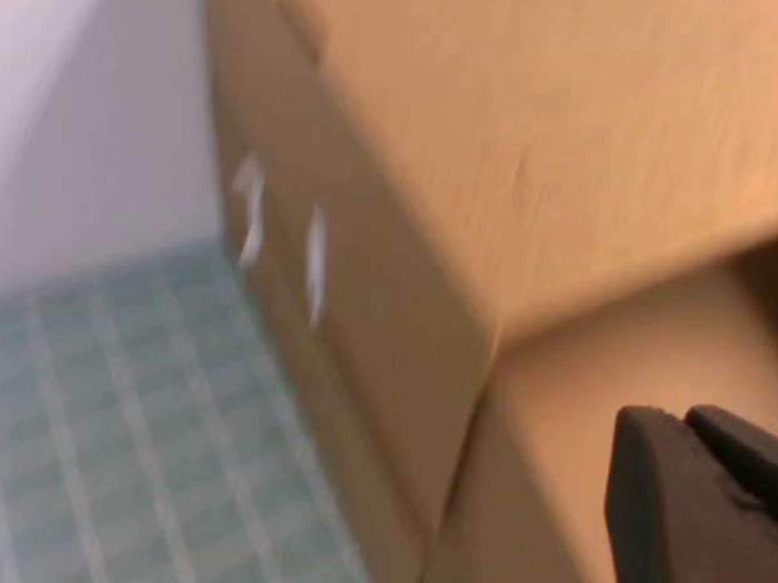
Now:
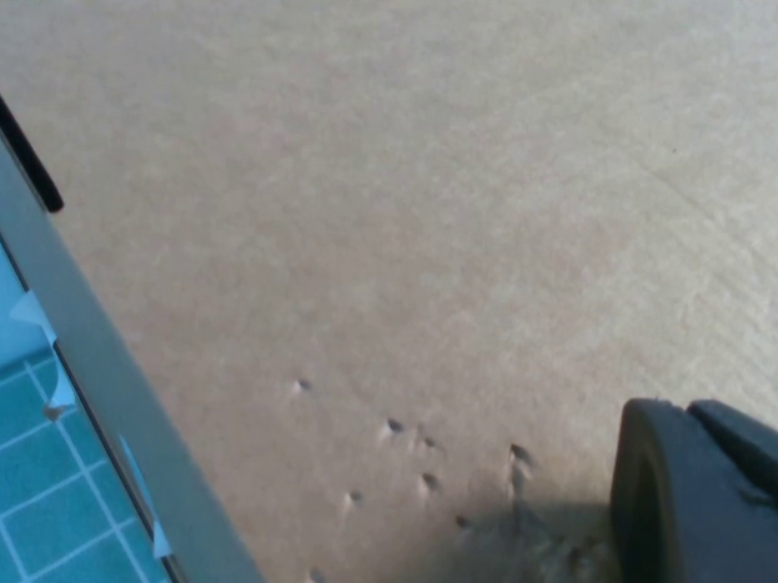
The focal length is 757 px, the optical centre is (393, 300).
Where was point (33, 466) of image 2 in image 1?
[208, 323]
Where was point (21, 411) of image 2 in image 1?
[202, 288]
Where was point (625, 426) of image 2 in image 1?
on the gripper
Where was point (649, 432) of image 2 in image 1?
on the gripper
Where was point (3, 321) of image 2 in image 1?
[198, 222]
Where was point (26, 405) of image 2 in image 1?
[206, 284]
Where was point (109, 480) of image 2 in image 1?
[260, 338]
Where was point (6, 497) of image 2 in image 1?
[190, 340]
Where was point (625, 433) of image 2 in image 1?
on the gripper
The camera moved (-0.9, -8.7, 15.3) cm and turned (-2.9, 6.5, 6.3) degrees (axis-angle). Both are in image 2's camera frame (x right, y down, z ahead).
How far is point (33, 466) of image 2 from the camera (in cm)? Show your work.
Match in image 1: (208, 323)
Lens distortion: small
Corrected for the turn = (208, 323) rotated by (2.9, -6.5, -6.3) degrees = (116, 311)
Parallax in y = 311 - 466 = -155 px
Pixels from centre = 311 - 300 = 11 px
Depth = (focal length × move down - pixels from centre × move ahead) / parallax = (757 × (-8.7) - 11 × 15.3) / (-155) = (-6585.9 - 168.3) / (-155) = -6754.2 / (-155) = 43.6 cm
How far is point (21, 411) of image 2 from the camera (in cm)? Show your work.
Match in image 1: (202, 288)
Lens distortion: small
Corrected for the turn = (202, 288) rotated by (2.9, -6.5, -6.3) degrees = (105, 275)
Parallax in y = 275 - 411 = -136 px
Pixels from centre = 275 - 300 = -25 px
Depth = (focal length × move down - pixels from centre × move ahead) / parallax = (757 × (-8.7) - (-25) × 15.3) / (-136) = (-6585.9 - (-382.5)) / (-136) = -6203.4 / (-136) = 45.6 cm
